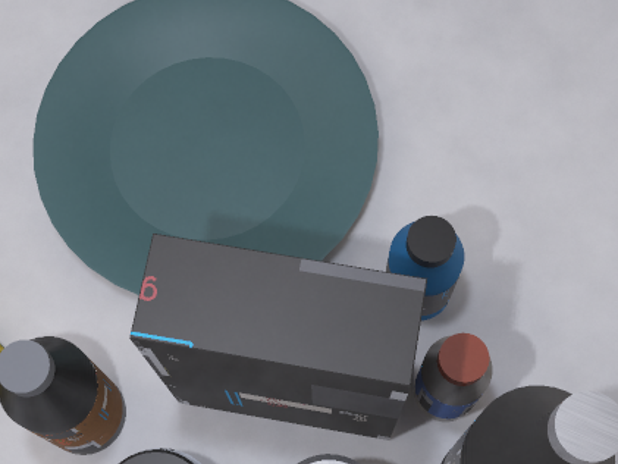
(1) Okay, pixel (515, 257) versus the bottle at (59, 394): which one's closer to the camera?
Solution: the bottle at (59, 394)
(2) Which is at less depth: the box at (279, 335) or pixel (179, 197)?
Solution: the box at (279, 335)
(3) What's the camera depth reading for pixel (329, 216)?
Solution: ~815mm
(4) pixel (455, 263) or pixel (314, 336) nearer to camera
Solution: pixel (314, 336)
(5) What's the distance to pixel (323, 426) from the camera position?
Solution: ~773mm
(6) Could you tell me how far apart the box at (279, 335) and the bottle at (59, 394) really are?
Solution: ~147mm
(7) Along the viewing direction, how far away is pixel (250, 341)?
Solution: ~590mm
